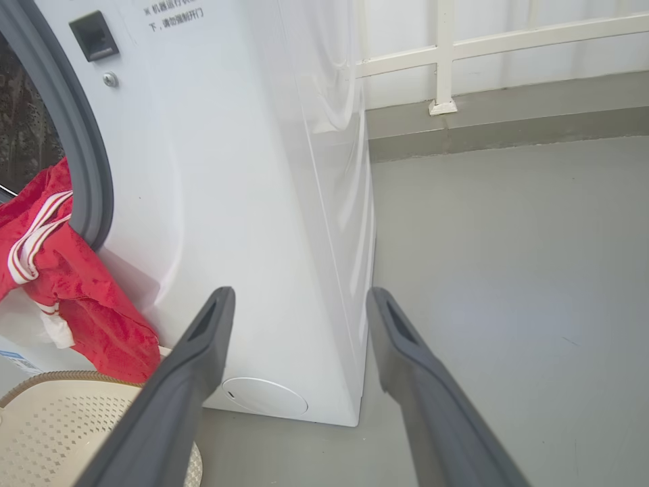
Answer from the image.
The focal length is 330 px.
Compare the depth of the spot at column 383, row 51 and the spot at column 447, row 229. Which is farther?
the spot at column 383, row 51
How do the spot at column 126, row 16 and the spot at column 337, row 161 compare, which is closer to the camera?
the spot at column 126, row 16
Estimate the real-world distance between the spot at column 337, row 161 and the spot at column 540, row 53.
85.7 cm
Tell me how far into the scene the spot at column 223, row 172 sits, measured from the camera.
18.2 cm
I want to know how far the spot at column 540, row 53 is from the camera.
85.2 cm
